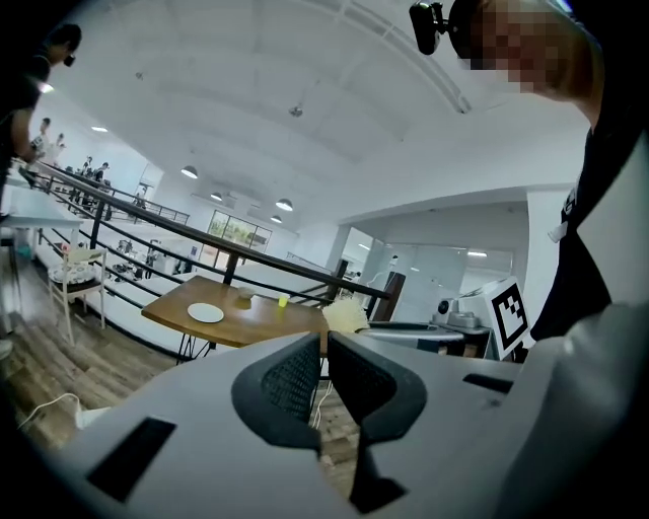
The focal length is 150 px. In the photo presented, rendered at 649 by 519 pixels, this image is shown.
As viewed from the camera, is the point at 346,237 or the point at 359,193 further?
the point at 346,237

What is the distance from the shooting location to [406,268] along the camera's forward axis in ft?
13.77

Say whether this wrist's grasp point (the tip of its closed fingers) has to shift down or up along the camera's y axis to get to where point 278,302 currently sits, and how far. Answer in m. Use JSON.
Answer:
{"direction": "down", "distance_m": 0.283}

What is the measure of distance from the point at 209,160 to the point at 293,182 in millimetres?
3290

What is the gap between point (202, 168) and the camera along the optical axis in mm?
4483

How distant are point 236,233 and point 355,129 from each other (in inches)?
217.52

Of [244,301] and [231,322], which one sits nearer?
[231,322]

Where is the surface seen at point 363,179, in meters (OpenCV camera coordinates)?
(0.907, -1.807, 3.283)

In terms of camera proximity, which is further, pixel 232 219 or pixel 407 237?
pixel 232 219

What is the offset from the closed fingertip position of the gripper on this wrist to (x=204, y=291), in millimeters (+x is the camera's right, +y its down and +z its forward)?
(-718, 147, 655)

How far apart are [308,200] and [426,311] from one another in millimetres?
5371

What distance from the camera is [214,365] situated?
2.13 inches

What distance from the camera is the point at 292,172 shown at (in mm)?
4556

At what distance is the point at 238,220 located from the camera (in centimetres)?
577.1

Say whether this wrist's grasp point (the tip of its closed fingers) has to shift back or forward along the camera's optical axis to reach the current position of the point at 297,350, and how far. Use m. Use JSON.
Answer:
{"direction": "back", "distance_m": 0.029}

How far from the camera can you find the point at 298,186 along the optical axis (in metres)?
5.25

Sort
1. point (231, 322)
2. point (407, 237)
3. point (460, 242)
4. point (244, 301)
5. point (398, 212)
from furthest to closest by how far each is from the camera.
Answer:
point (407, 237) → point (460, 242) → point (398, 212) → point (244, 301) → point (231, 322)

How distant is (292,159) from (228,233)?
388.3cm

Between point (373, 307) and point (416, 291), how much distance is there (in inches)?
105.67

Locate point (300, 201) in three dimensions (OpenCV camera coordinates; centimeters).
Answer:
(-94.7, -226.8, 590.8)

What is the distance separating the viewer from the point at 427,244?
375.8 centimetres

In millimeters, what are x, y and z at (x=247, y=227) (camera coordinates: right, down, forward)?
(-3141, -1244, 5888)

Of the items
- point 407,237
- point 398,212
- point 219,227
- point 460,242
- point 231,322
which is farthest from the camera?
point 219,227

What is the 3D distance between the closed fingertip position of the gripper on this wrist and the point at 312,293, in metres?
3.03

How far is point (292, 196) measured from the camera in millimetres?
5771

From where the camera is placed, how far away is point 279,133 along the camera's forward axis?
3083mm

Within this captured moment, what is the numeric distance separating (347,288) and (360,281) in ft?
11.90
